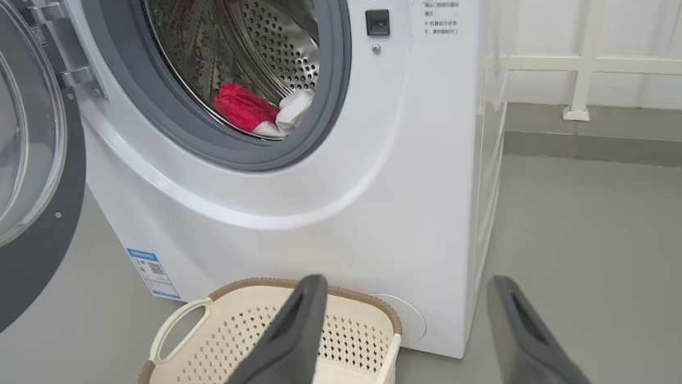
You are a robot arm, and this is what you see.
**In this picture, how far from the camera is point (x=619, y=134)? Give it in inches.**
About 42.3 in.

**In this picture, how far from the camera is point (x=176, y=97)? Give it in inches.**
About 25.0 in.

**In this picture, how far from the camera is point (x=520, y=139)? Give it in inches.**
About 46.7 in.

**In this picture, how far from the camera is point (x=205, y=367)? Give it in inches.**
About 23.0 in.

